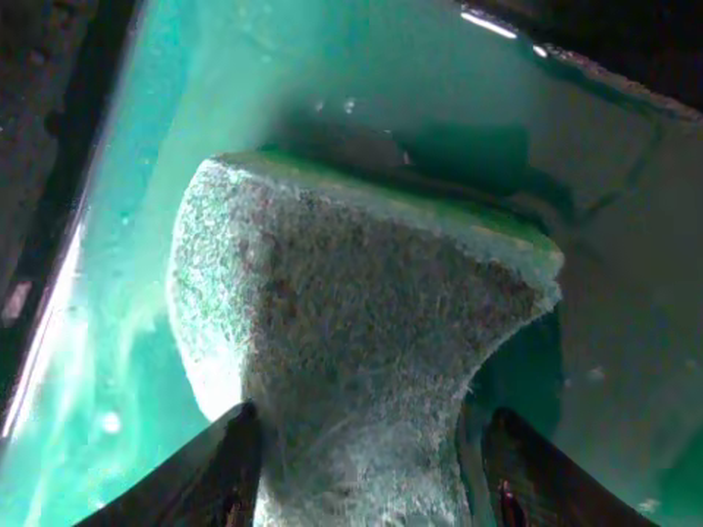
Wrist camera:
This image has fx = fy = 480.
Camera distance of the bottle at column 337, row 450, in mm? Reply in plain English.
I don't see the bottle anywhere in the frame.
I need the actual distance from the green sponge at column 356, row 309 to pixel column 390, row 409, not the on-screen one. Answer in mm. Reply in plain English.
I'd say 20 mm.
